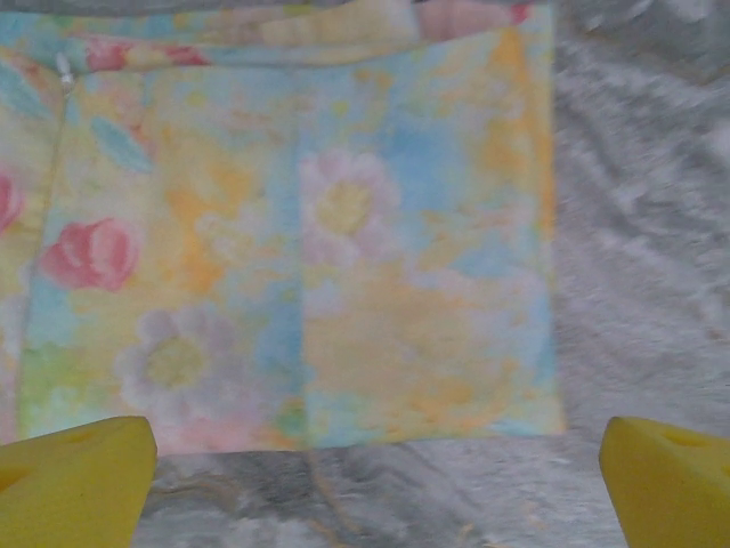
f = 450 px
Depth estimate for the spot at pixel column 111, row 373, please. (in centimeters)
17.3 centimeters
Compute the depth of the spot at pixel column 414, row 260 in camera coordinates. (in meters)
0.186 meters
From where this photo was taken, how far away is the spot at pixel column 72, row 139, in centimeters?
17.3 centimeters
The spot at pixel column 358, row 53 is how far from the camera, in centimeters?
18.7 centimeters
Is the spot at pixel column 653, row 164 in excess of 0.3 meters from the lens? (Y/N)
N
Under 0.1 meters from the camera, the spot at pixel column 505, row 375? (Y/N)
N
